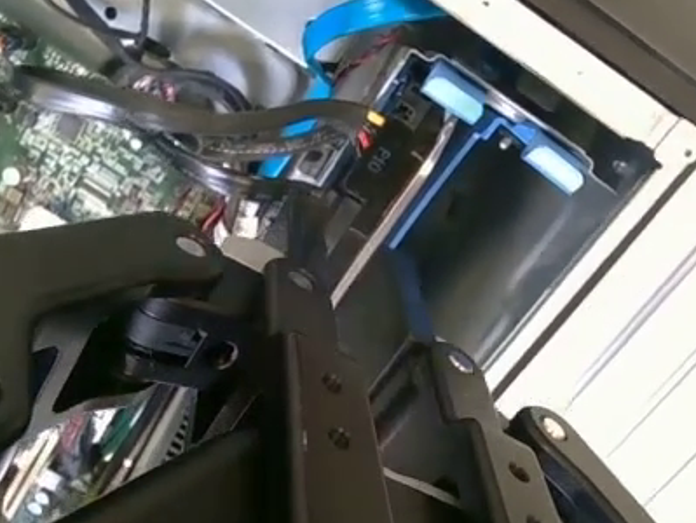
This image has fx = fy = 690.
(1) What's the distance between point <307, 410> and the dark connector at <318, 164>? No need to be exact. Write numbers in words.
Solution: Twelve centimetres.
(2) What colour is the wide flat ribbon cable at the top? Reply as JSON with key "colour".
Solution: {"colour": "blue"}
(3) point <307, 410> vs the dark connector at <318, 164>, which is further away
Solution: The dark connector at <318, 164>.
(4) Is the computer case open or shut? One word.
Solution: Open
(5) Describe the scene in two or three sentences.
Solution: A black gripper with jointed metal links reaches into what looks like an open computer case. Inside are a green circuit board, bundles of dark cables, a bright blue ribbon cable and a drive bay with blue plastic tabs. The pale edge of the case runs along the right side.
